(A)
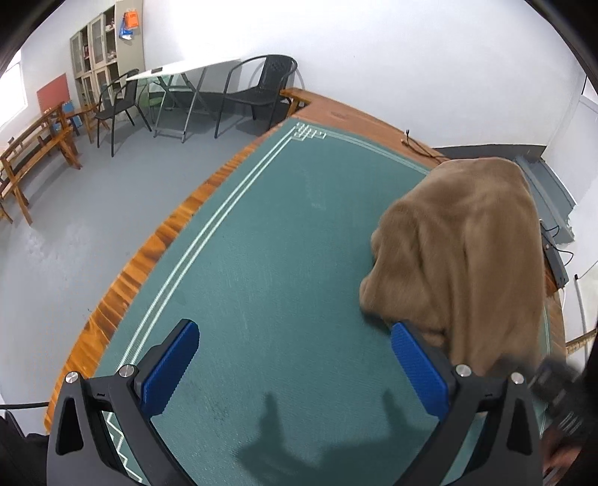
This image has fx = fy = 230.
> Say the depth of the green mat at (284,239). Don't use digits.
Twenty-nine centimetres
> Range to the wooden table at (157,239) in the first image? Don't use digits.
Twenty-six centimetres
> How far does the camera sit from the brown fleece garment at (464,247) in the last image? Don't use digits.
Eighteen centimetres
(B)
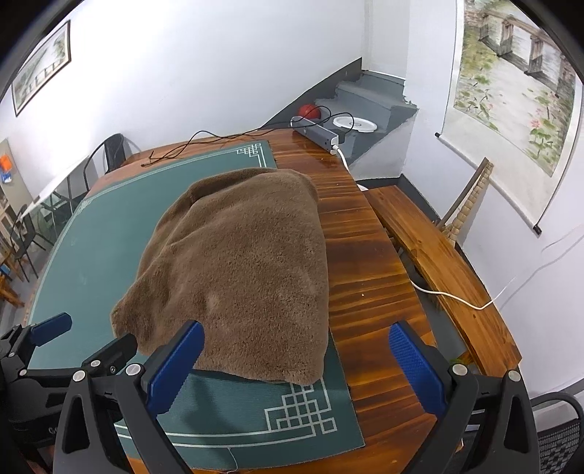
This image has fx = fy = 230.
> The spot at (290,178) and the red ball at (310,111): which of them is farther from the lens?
The red ball at (310,111)
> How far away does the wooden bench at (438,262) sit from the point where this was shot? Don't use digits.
Eighty centimetres
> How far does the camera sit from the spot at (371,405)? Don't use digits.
Nineteen centimetres
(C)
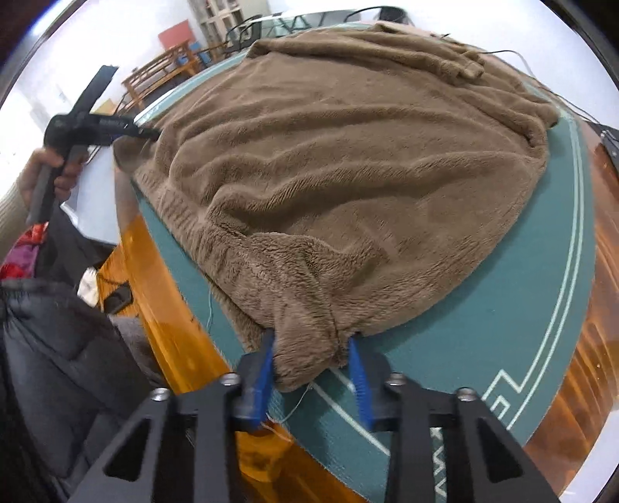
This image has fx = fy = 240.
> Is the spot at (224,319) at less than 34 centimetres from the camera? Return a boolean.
True
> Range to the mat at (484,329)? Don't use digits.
Eleven centimetres
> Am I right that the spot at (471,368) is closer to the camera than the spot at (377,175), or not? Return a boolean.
True
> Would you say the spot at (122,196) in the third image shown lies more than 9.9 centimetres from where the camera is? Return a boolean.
True
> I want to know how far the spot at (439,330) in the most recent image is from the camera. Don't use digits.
Twelve centimetres
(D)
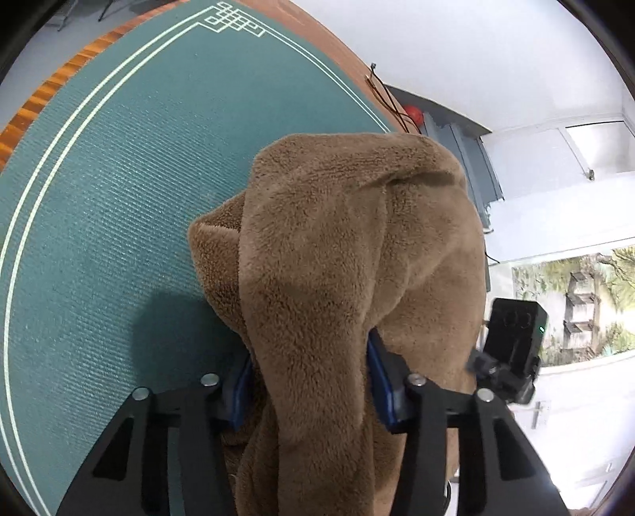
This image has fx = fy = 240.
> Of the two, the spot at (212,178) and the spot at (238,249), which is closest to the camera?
The spot at (238,249)
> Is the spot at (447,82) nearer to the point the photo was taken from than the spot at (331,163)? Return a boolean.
False
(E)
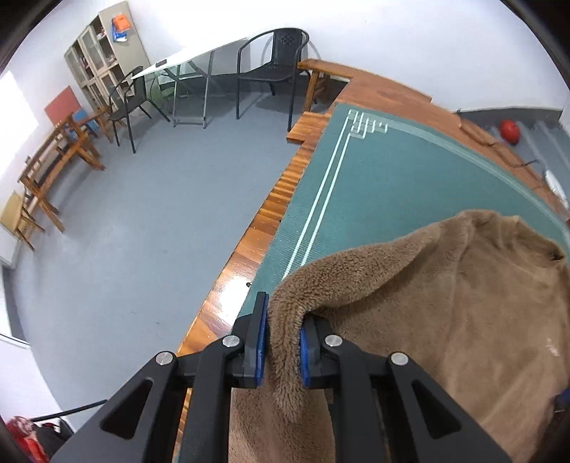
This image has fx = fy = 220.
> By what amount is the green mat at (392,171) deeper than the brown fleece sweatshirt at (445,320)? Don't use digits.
Thirteen centimetres
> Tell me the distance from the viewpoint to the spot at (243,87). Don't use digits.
One hundred eighty-three centimetres
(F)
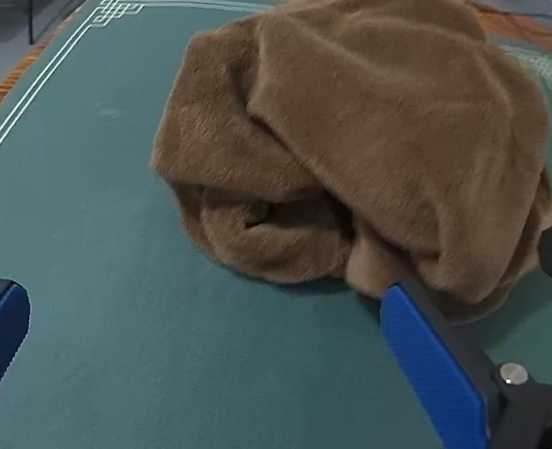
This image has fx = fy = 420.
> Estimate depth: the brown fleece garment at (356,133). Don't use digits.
Twenty-three centimetres
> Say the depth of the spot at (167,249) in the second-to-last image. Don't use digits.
One hundred fifteen centimetres
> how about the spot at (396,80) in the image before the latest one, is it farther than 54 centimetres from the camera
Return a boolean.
True
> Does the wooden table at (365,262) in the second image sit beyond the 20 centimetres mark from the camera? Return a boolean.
True
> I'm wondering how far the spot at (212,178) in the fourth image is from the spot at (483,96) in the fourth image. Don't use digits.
Two hundred twenty-two centimetres
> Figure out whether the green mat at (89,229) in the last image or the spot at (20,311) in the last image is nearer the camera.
The spot at (20,311) in the last image
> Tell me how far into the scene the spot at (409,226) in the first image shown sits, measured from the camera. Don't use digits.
Twenty-one centimetres
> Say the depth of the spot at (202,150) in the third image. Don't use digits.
Nineteen centimetres
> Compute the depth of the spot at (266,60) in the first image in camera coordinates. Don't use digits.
One hundred forty-one centimetres
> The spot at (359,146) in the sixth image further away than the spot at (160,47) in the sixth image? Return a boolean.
False
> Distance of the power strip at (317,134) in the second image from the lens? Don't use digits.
Fifty-four centimetres
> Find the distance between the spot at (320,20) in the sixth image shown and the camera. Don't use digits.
Twenty-eight centimetres
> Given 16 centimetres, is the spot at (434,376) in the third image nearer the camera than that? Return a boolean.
True
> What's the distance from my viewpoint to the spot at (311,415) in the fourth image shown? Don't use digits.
Eight centimetres
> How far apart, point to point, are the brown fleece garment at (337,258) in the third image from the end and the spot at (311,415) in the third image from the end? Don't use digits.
Six centimetres
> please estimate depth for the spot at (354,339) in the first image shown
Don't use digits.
Twenty-three centimetres
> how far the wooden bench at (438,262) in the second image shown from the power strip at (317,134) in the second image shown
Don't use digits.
Sixty-nine centimetres
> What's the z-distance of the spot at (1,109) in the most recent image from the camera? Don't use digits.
Thirty-nine centimetres
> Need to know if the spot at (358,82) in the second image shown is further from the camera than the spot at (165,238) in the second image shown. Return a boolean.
True
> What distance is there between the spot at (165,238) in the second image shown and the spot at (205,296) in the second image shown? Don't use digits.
Thirteen centimetres
